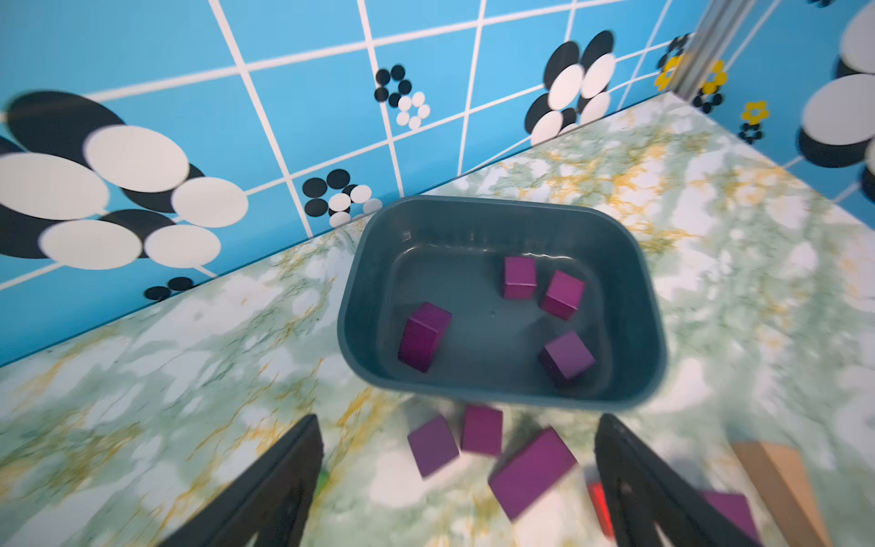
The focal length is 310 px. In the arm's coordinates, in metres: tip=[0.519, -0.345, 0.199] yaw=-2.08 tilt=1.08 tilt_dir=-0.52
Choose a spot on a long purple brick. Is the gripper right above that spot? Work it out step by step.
Long purple brick: pixel (545, 460)
Going straight down, the gripper lands at: (450, 462)
Offset right in the picture ≈ 0.071 m
Offset up in the picture ≈ 0.001 m
Picture right, in the arm's axes = (cos(yaw), sin(yaw)) = (cos(-2.08), sin(-2.08)) = (-0.487, -0.873)
Picture up, in the arm's axes = (-sin(yaw), cos(yaw)) = (0.873, -0.487)
Move = offset right × picture right + offset up × picture up = 0.071 × (-0.487, -0.873) + 0.001 × (0.873, -0.487) = (-0.034, -0.062) m
Goal = tip + move = (0.519, -0.345) + (-0.034, -0.062) = (0.485, -0.407) m
Length of the move = √((-0.034)² + (-0.062)²) = 0.071 m
Lined up (within 0.02 m)? 0.071 ≥ 0.02, so no
